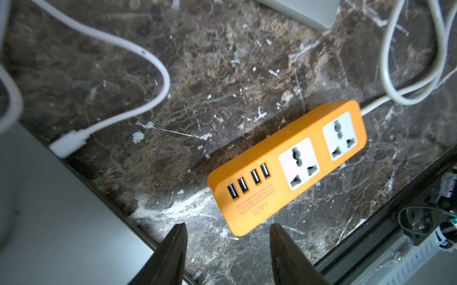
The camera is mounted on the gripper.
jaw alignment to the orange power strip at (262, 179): 3 cm right, 0 cm up
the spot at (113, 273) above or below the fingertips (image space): below
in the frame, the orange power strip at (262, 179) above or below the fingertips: above
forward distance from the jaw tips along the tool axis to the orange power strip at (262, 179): 4 cm
